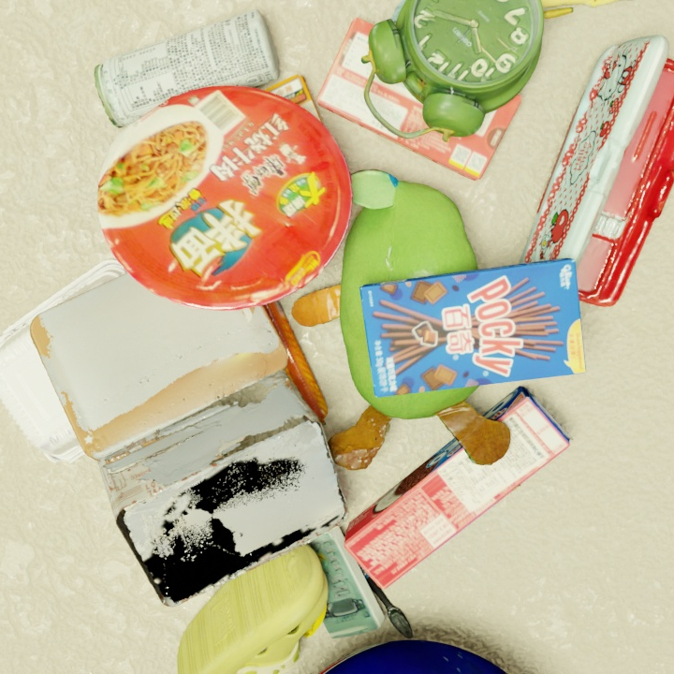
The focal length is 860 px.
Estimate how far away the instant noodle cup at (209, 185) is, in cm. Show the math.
Endpoints: (97, 196), (352, 196)
Real size ~ 20.0 cm
Size in the image = 352 - 97 = 255 px
Depth = focal length * real size / size in the image = 860 * 20.0 / 255 = 67.5 cm
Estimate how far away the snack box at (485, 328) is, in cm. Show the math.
Endpoints: (366, 341), (580, 313)
Real size ~ 16.0 cm
Size in the image = sqrt((580 - 366)**2 + (341 - 313)**2) = 216 px
Depth = focal length * real size / size in the image = 860 * 16.0 / 216 = 63.7 cm
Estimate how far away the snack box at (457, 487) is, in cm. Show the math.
Endpoints: (359, 562), (548, 414)
Real size ~ 20.8 cm
Size in the image = sqrt((548 - 359)**2 + (562 - 414)**2) = 240 px
Depth = focal length * real size / size in the image = 860 * 20.8 / 240 = 74.5 cm
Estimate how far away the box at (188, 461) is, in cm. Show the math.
Endpoints: (127, 274), (261, 562)
Real size ~ 25.7 cm
Size in the image = sqrt((261 - 127)**2 + (562 - 274)**2) = 318 px
Depth = focal length * real size / size in the image = 860 * 25.7 / 318 = 69.5 cm
